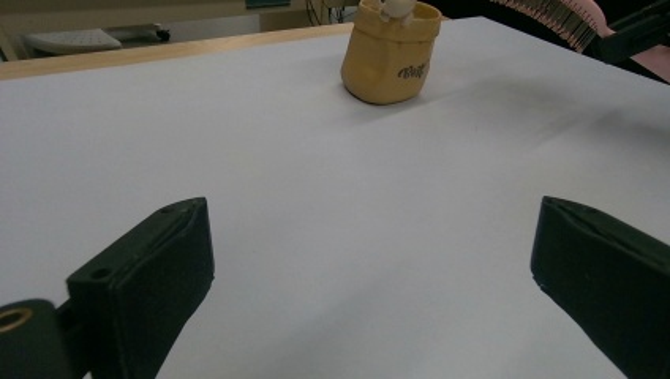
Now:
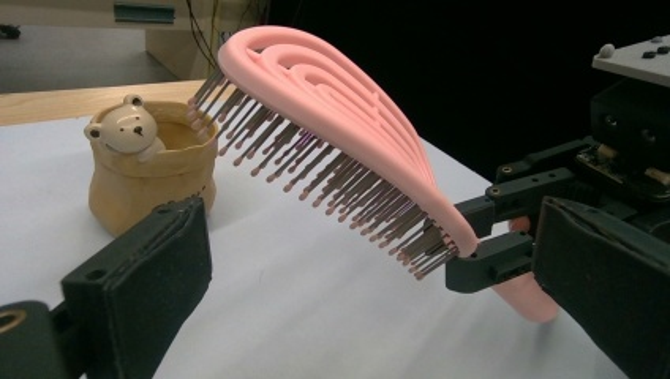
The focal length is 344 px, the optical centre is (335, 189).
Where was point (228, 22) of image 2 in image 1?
[335, 0]
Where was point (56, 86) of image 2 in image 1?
hidden
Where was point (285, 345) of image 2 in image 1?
[512, 165]
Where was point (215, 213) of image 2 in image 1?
[422, 93]
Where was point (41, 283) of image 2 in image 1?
[333, 121]
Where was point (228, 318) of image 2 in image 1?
[463, 148]
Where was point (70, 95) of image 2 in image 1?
[277, 34]
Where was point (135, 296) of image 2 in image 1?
on the gripper
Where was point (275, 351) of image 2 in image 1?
[506, 167]
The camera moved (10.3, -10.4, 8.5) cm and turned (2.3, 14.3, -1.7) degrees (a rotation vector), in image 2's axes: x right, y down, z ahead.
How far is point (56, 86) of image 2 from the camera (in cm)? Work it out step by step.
Match in image 1: hidden, so can't triangulate
Depth ≈ 137.7 cm
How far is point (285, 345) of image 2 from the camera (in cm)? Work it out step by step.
Match in image 1: (512, 165)
Lens distortion: small
Corrected for the turn = (512, 165) rotated by (-2.3, -14.3, 1.7) degrees = (414, 184)
Parallax in y = 184 - 345 = -161 px
Pixels from centre = 184 - 189 = -5 px
Depth = (focal length × move down - pixels from centre × move ahead) / parallax = (344 × (-10.4) - (-5) × 8.5) / (-161) = (-3577.6 - (-42.5)) / (-161) = -3535.1 / (-161) = 22.0 cm
